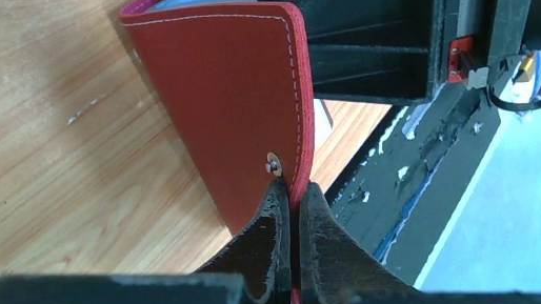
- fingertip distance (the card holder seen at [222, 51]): 5 cm
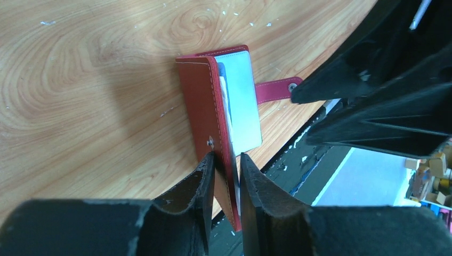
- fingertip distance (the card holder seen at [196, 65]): 6 cm
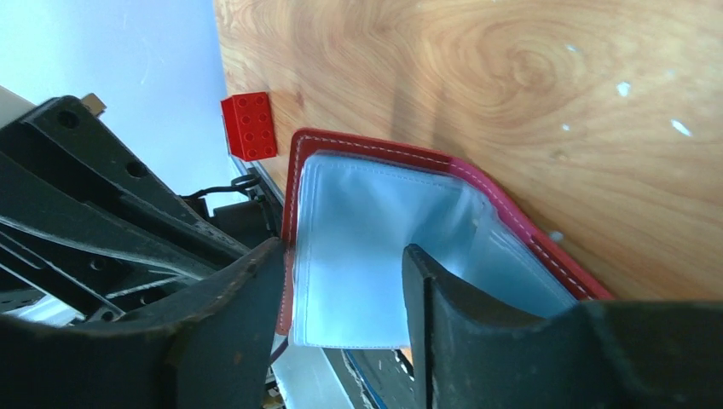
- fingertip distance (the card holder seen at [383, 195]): 3 cm
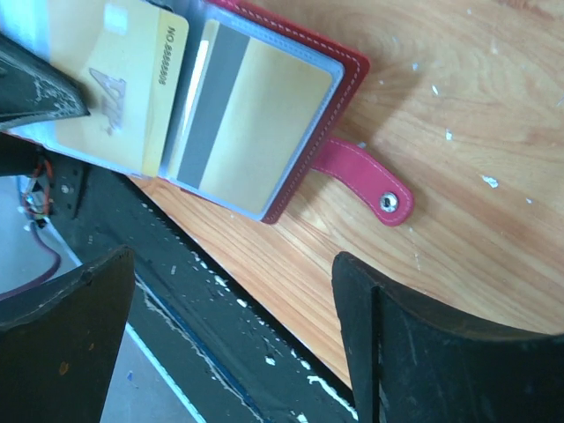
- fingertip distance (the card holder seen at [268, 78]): 7 cm
